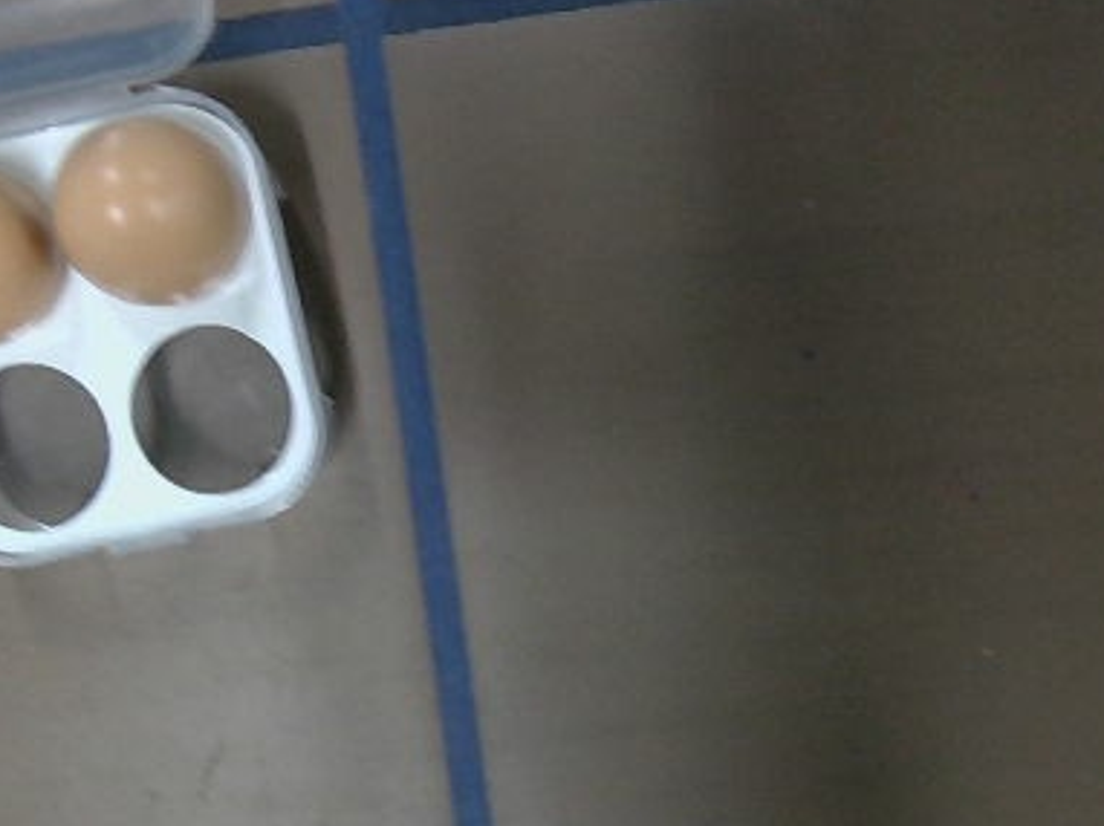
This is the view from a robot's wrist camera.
Width of the brown egg at (145, 197) please. Answer in mm. Return JSON.
Answer: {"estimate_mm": 42}
